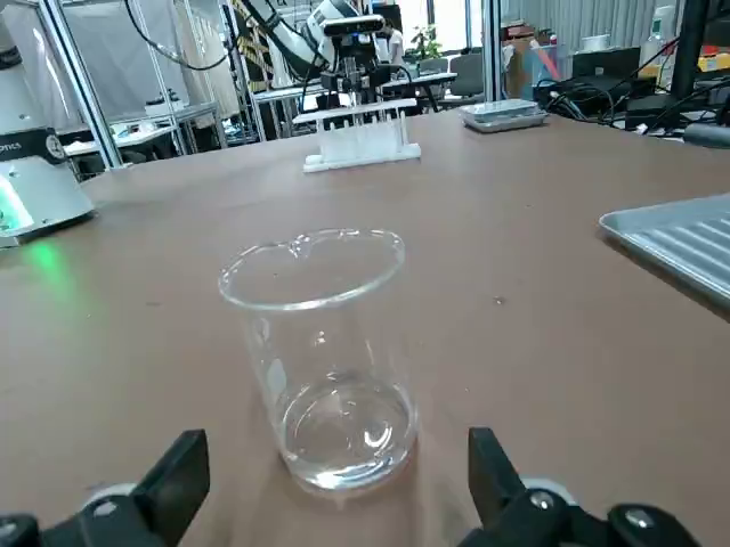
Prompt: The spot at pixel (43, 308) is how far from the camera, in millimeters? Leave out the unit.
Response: 434

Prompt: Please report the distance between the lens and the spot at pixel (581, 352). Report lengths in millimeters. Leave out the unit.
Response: 256

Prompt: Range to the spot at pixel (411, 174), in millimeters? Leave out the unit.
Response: 707

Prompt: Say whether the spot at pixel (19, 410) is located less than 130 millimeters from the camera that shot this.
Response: no

